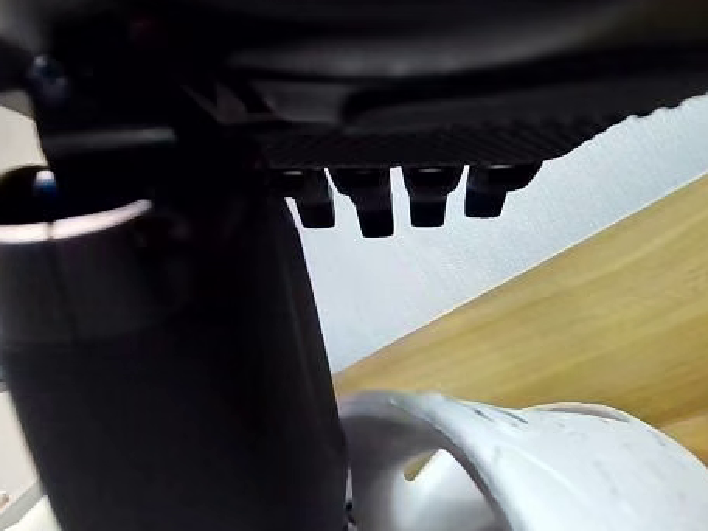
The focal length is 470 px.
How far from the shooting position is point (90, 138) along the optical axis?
0.054 m

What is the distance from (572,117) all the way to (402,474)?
0.093m

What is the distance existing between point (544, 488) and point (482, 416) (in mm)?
16

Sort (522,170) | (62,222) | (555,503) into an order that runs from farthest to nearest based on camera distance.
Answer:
(522,170) > (555,503) > (62,222)

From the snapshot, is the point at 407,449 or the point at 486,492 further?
the point at 407,449

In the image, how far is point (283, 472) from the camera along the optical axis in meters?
0.065

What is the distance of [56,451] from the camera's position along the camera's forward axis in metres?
0.060

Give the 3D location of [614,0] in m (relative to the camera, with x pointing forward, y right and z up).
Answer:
(0.047, 0.026, 0.027)

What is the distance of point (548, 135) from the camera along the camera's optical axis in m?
0.068

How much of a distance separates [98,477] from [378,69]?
6.0cm

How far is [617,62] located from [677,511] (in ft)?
0.282

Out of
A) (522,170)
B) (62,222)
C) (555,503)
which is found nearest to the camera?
(62,222)

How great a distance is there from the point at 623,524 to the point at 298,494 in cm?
5.4

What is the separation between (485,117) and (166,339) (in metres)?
0.048

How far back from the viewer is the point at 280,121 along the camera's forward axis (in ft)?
0.203

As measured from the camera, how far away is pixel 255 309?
0.060m

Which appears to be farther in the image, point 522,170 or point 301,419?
point 522,170

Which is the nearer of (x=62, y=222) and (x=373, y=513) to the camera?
(x=62, y=222)

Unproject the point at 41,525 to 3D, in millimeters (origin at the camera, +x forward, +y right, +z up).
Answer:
(109, -72, -60)

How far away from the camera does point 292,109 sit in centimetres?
6.0

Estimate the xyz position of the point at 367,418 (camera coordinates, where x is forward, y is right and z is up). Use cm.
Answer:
(10.1, 0.3, -3.3)

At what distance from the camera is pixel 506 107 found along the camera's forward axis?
6.0cm

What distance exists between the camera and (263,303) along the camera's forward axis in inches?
2.40
